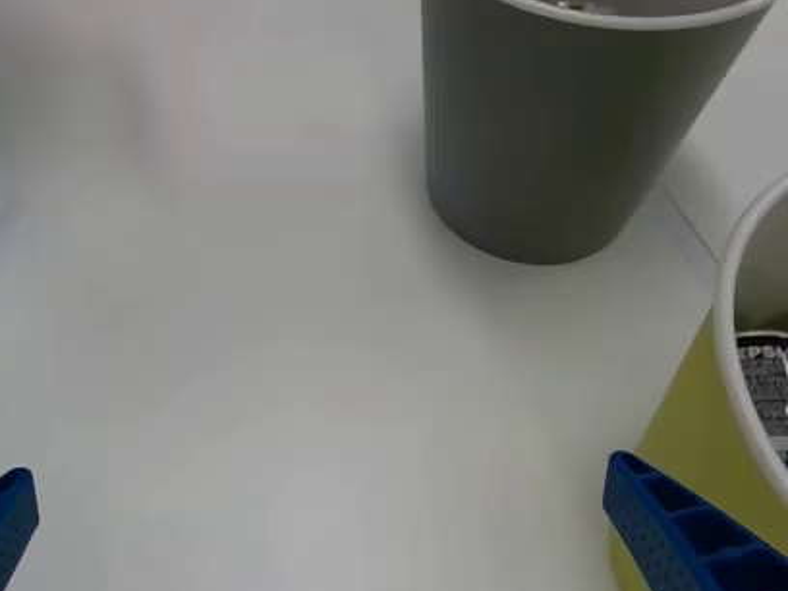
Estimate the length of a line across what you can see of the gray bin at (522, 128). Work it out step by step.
Physical size ≈ 16.3 cm
Opposite edges: (423, 35), (748, 35)
Size in the image = 748 - 423 = 325 px
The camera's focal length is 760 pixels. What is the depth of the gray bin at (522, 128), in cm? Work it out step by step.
Distance = focal length · physical size / size in the image = 760 · 16.3 / 325 = 38.1 cm
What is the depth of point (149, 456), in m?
0.47
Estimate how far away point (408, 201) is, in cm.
57.1
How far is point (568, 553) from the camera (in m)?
0.42
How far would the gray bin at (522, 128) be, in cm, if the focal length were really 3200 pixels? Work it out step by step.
Distance = focal length · physical size / size in the image = 3200 · 16.3 / 325 = 160.5 cm
